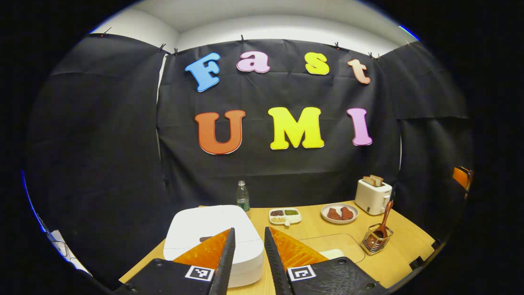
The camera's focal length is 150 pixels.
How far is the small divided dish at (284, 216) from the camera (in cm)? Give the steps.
Actual size ~ 16.7 cm
Edge pixels: (268, 217), (302, 217)
Size in the image = 302 - 268 = 34 px
Distance = focal length * actual size / size in the image = 150 * 16.7 / 34 = 73.7 cm
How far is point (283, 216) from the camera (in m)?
0.717
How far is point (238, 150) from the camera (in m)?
0.900
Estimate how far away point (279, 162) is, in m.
0.906
